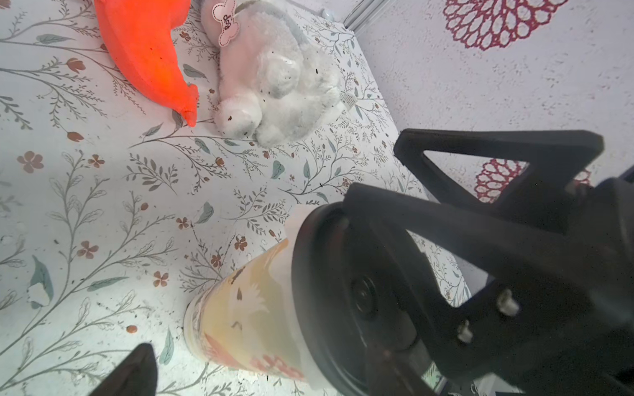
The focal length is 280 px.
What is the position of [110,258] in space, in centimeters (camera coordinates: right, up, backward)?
(-17.1, -4.7, -20.6)

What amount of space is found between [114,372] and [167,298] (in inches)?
7.22

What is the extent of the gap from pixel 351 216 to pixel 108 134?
247mm

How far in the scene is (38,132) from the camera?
19.7 centimetres

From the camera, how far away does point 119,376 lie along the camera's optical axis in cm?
6.6

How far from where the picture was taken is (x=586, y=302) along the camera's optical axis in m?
0.079

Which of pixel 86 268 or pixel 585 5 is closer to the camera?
pixel 86 268

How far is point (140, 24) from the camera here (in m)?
0.231

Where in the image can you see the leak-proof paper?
(312, 371)

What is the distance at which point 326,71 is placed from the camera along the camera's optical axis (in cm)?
31.4

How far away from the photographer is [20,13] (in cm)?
21.6

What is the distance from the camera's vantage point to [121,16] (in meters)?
0.225

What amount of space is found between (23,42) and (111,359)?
0.270 metres

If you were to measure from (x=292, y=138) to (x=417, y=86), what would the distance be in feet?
1.589

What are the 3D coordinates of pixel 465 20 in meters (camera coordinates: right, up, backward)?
(0.309, 0.359, -0.666)

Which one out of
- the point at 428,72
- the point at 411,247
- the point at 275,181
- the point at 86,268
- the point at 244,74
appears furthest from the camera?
the point at 428,72

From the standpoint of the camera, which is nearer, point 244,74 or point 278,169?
point 244,74

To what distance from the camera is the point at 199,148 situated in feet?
1.004
